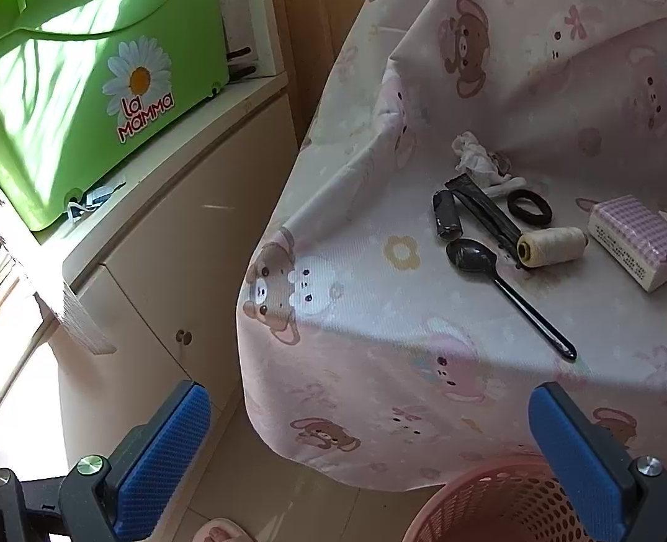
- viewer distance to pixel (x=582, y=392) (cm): 17.1
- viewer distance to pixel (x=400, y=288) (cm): 23.6
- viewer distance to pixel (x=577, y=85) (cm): 25.4
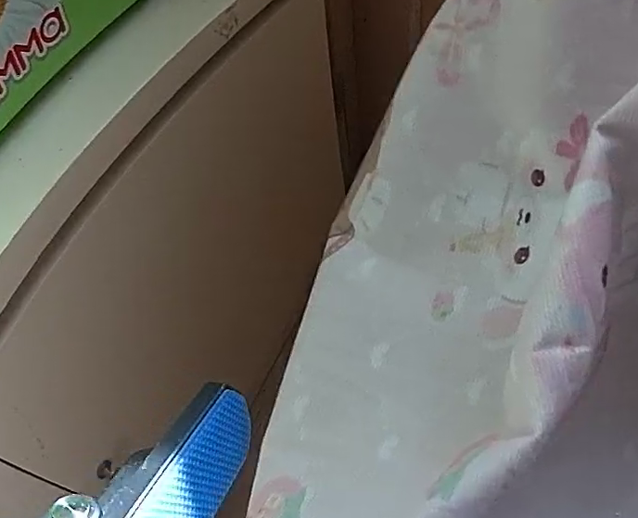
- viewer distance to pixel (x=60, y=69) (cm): 33.7
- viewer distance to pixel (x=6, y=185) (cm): 28.6
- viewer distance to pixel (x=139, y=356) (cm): 40.7
